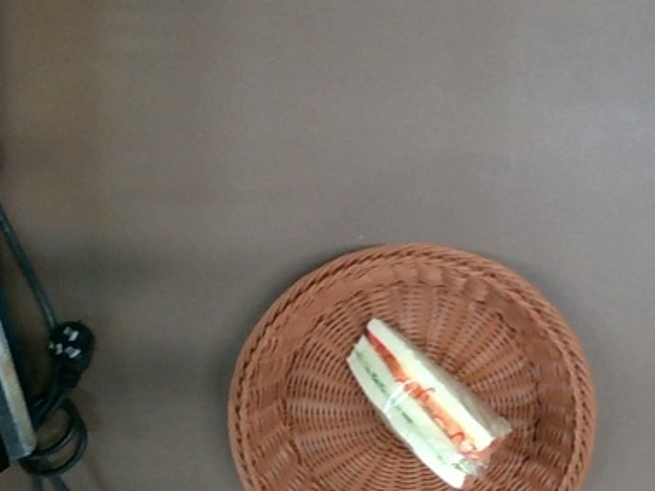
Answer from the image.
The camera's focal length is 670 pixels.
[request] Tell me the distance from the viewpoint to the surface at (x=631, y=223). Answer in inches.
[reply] 21.0 in
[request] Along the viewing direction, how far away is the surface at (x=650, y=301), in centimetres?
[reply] 53.9 cm
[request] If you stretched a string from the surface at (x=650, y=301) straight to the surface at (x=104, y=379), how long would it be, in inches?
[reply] 18.9 in
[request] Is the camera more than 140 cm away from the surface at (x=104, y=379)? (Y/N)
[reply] N
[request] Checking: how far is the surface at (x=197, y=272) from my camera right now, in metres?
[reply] 0.587 m
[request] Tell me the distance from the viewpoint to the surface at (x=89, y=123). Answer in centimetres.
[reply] 58.3 cm
